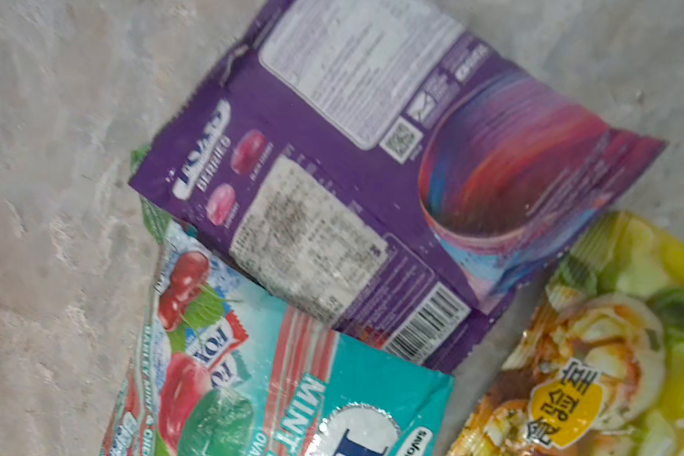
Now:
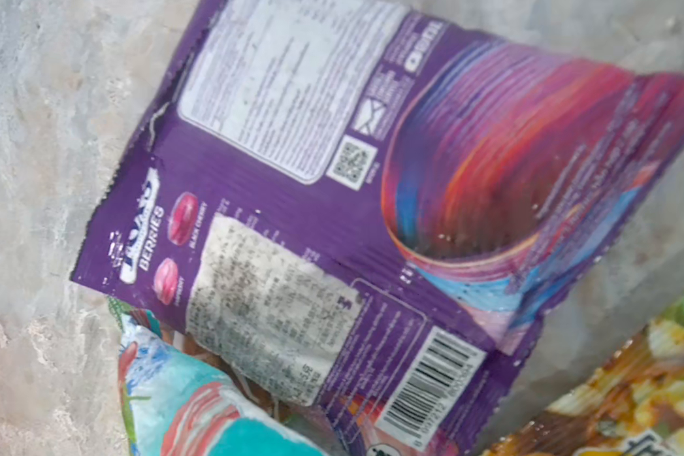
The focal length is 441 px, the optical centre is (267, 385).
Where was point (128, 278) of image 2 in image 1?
[181, 194]
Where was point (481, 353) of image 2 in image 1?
[467, 308]
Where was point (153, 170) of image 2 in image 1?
[225, 103]
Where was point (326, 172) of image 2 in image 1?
[379, 143]
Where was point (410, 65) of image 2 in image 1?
[460, 74]
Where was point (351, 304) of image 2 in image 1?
[380, 252]
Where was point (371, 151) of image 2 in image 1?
[418, 135]
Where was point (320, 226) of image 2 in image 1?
[367, 185]
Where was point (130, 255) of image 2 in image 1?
[188, 173]
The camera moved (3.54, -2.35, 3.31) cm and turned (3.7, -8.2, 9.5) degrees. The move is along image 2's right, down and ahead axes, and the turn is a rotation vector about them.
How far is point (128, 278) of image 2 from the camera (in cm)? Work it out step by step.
Match in image 1: (181, 194)
Lens distortion: small, but non-square pixels can throw off triangulation
Depth by eye ≈ 18.3 cm
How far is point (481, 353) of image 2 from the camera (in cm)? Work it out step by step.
Match in image 1: (467, 308)
Lens distortion: small
Corrected for the turn = (467, 308) rotated by (-3.7, 8.2, -9.5) degrees = (531, 293)
Disparity in y = 293 − 353 = -60 px
Pixels from centre = 293 − 385 = -92 px
Depth = (focal length × move down − pixels from centre × move ahead) / disparity = (441 × (-2.35) − (-92) × 3.31) / (-60) = (-1036.35 − (-304.52)) / (-60) = -731.83 / (-60) = 12.2 cm
